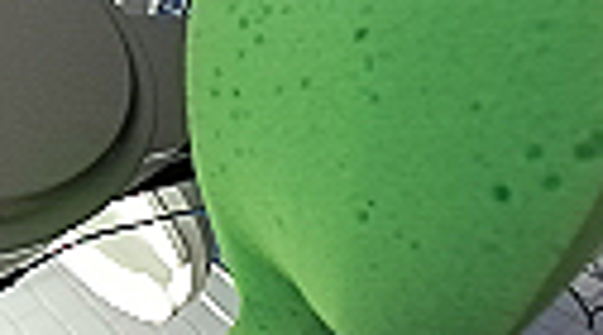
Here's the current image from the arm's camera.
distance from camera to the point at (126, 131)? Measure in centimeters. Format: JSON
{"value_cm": 16.0}
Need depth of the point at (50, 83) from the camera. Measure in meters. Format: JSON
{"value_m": 0.144}
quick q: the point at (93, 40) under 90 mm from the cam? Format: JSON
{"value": false}
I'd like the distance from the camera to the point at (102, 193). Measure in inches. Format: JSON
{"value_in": 6.0}
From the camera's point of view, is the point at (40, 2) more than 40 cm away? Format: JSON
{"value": false}
